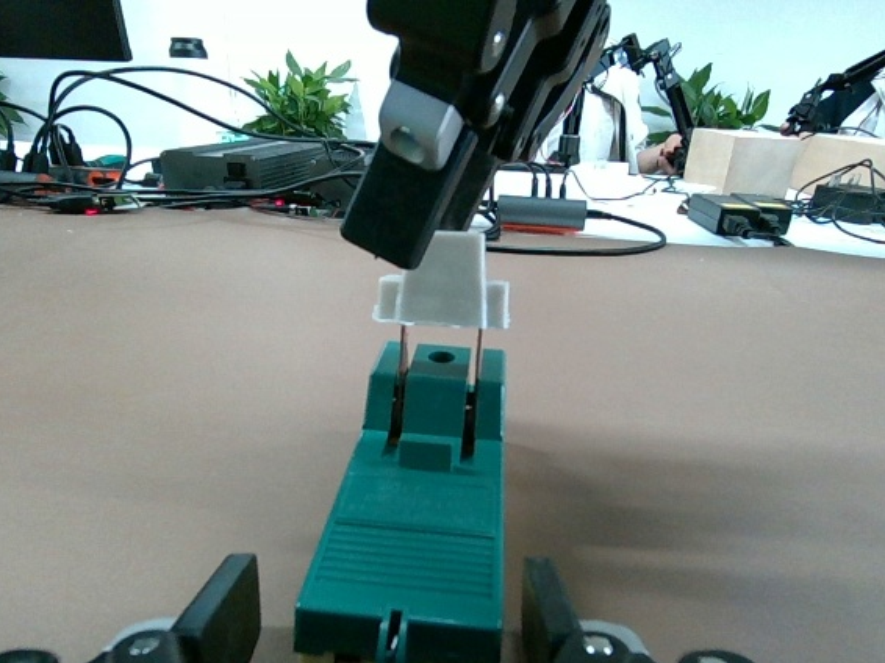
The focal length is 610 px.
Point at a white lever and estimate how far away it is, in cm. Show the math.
Position in the image: (444, 297)
Edges: (440, 325), (451, 232)
Size in the image = sqrt((451 - 440)^2 + (325 - 232)^2) = 94 px
True size: about 2.8 cm
Distance = focal length * true size / size in the image = 610 * 2.8 / 94 = 18.2 cm
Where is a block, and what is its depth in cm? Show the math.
Position in the image: (412, 532)
Edges: (326, 521), (504, 535)
Size in the image = sqrt((504 - 326)^2 + (535 - 521)^2) = 179 px
True size: about 4.3 cm
Distance = focal length * true size / size in the image = 610 * 4.3 / 179 = 14.7 cm
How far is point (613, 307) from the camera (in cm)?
40.2
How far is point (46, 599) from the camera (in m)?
0.161
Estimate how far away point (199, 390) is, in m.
0.273
